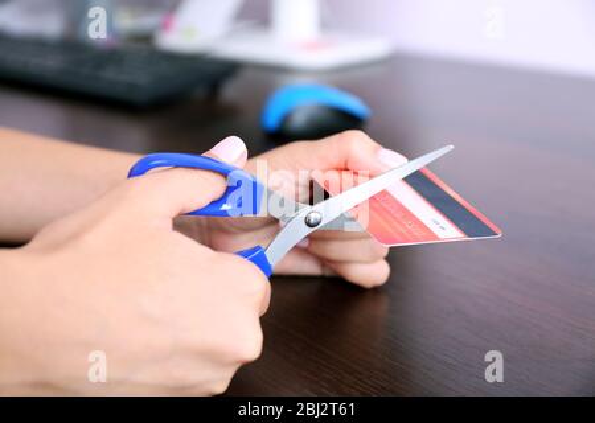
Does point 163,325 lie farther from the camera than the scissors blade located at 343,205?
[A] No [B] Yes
A
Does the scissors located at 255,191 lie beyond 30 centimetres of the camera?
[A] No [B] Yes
B
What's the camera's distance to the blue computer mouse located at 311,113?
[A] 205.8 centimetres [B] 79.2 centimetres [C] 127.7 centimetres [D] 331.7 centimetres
B
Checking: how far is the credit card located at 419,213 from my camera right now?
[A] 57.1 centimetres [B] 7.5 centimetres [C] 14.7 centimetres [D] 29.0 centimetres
A
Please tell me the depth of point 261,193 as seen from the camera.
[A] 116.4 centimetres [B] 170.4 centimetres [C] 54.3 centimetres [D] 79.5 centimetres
C
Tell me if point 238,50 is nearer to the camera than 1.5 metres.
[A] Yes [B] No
A
